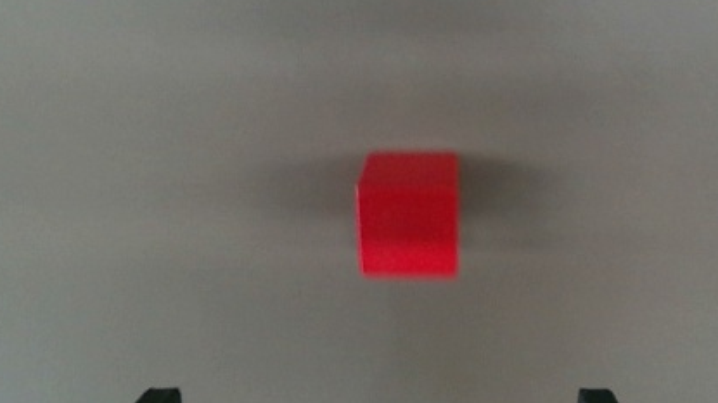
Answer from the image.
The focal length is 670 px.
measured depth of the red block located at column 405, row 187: 305 mm
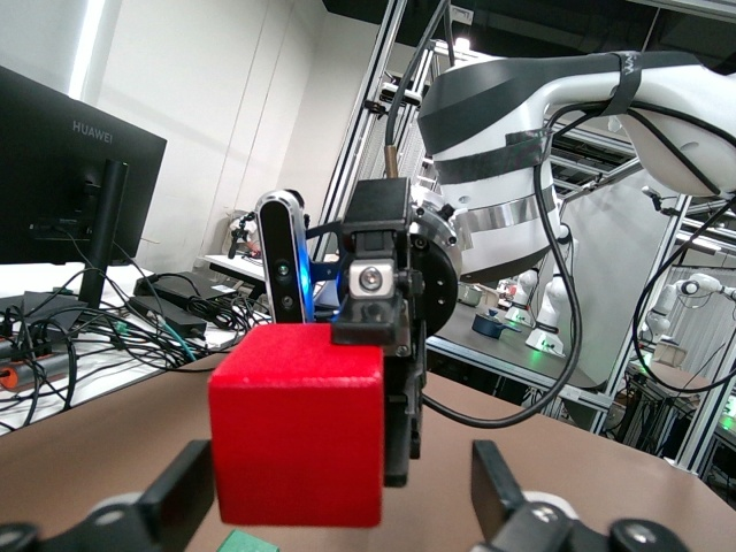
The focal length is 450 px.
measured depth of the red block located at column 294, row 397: 123 mm
